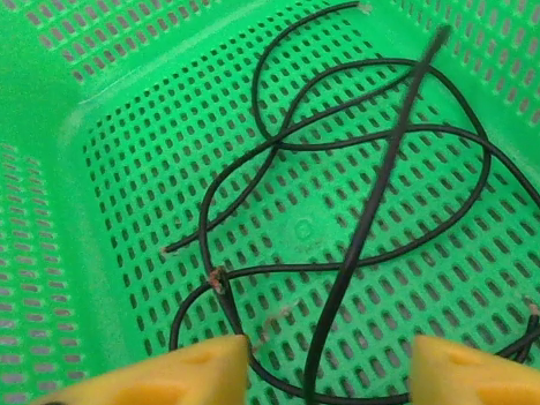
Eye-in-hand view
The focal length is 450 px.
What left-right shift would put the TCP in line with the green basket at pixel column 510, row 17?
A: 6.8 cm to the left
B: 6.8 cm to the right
B

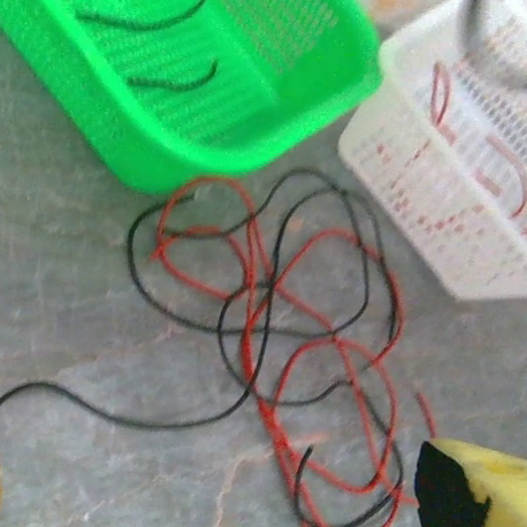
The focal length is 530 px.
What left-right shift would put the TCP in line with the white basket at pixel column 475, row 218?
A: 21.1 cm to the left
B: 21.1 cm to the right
B

